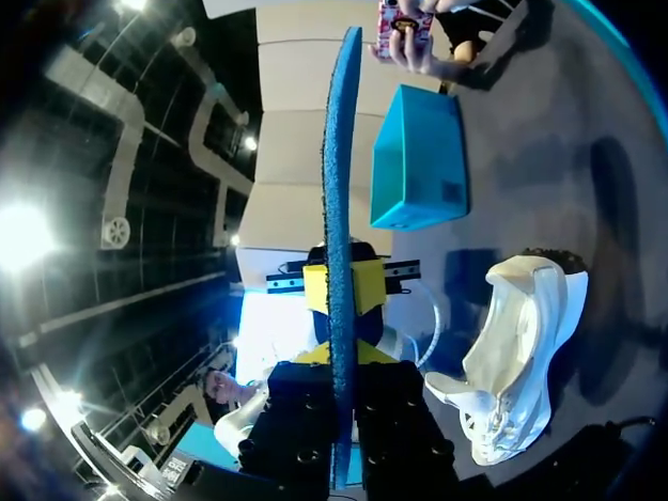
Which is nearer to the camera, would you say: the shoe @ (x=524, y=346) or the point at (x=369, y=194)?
shoe @ (x=524, y=346)

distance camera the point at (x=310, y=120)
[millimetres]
2020

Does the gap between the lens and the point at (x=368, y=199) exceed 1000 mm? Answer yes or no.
Yes.

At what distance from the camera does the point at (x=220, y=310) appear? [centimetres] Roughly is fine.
545

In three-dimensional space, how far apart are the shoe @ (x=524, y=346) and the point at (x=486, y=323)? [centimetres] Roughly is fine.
7

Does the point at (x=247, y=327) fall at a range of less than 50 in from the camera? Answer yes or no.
No.

